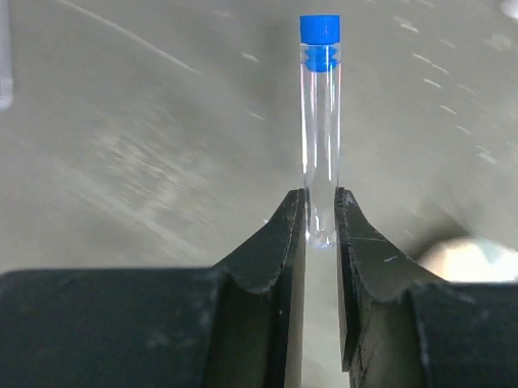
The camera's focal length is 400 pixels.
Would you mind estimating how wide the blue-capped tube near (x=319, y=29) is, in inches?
~0.5 inches

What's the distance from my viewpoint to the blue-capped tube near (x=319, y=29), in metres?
~0.120 metres

